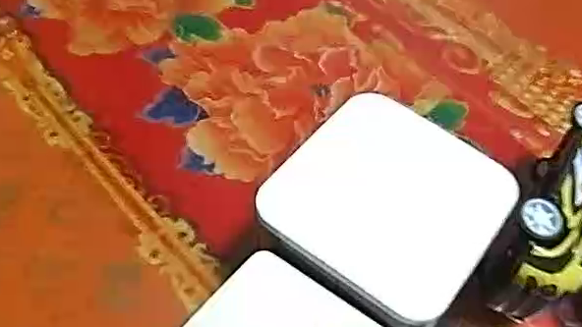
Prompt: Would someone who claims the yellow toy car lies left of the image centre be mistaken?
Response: yes

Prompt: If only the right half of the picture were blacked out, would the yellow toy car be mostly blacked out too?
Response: yes

